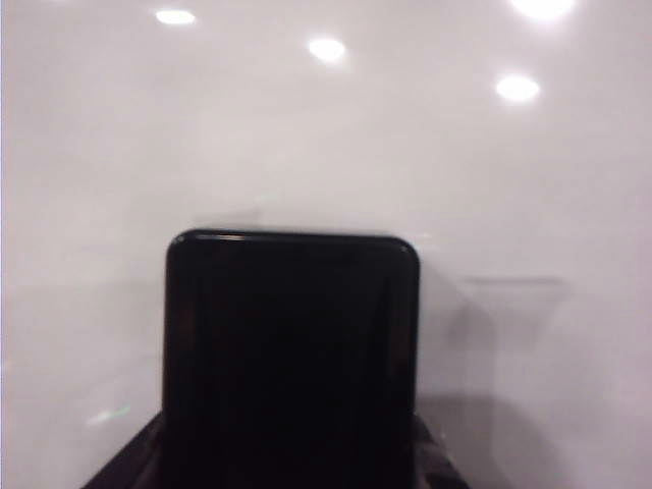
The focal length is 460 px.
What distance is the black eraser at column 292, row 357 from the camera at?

About 97 mm.

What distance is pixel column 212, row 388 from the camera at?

About 95 mm.

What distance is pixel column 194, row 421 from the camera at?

About 94 mm.

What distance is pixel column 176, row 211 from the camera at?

About 120 mm.

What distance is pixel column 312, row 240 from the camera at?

About 95 mm.

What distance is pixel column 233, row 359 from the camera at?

About 95 mm.

